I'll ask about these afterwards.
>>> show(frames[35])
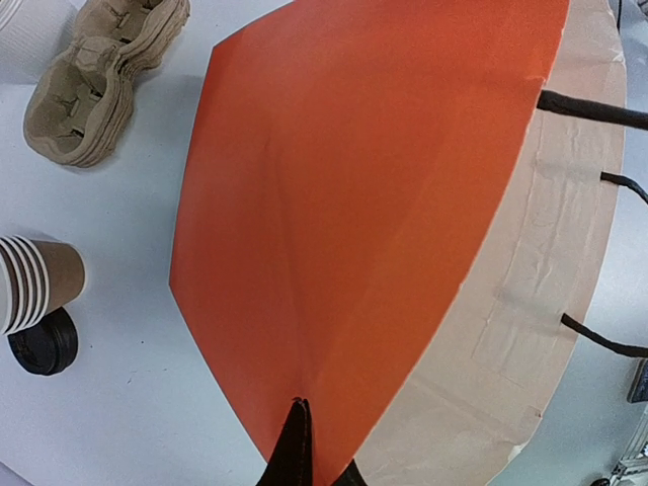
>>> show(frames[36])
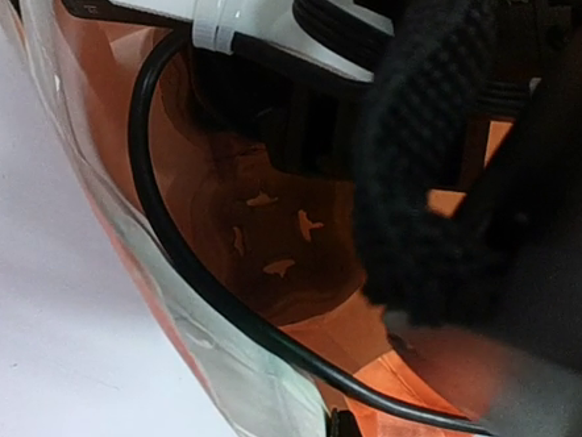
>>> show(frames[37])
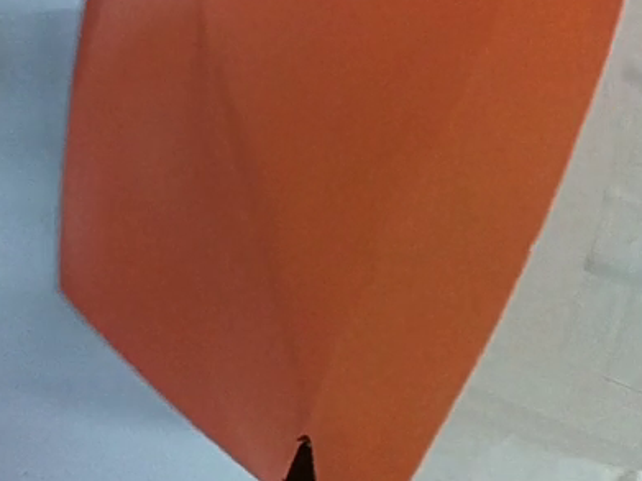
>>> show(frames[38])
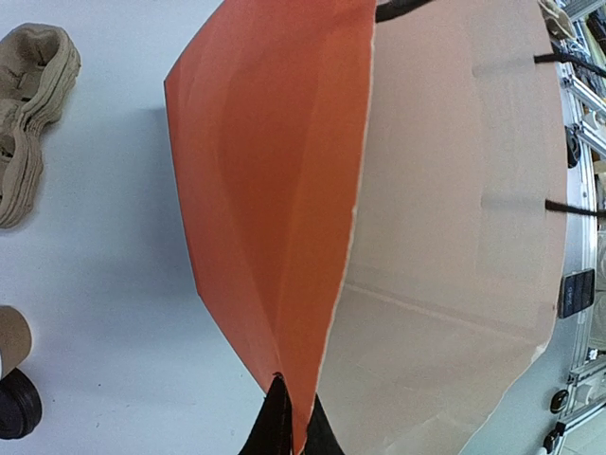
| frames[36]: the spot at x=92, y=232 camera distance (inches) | 11.2 |
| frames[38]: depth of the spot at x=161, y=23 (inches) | 13.1 |
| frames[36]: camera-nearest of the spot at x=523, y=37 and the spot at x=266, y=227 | spot at x=523, y=37 |
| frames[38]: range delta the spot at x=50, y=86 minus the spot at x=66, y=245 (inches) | -2.4 |
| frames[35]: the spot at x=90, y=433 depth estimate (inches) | 13.3 |
